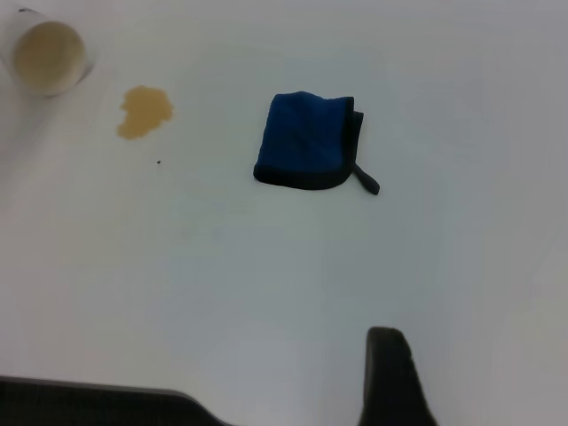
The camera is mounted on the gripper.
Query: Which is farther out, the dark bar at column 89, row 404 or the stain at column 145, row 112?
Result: The stain.
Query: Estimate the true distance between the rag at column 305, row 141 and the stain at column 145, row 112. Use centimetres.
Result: Approx. 19.7 cm.
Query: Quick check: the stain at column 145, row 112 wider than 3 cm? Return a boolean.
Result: True
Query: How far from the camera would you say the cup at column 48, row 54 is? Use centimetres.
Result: Approx. 63.6 cm.
